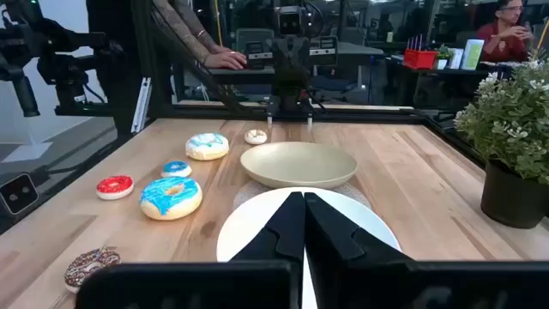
Which side, right or left, should the arm veer to avoid clipping the potted plant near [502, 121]?
left
When the white donut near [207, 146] is pulled away from the potted plant, which side of the white donut goes last, right or left?
right
If the lens is focused on the white donut, should I tell the photographer to turn the focus farther or nearer to sharpen the potted plant?
nearer
If the lens is focused on the white donut, should I tell the photographer to turn the focus nearer or farther to sharpen the potted plant?
nearer
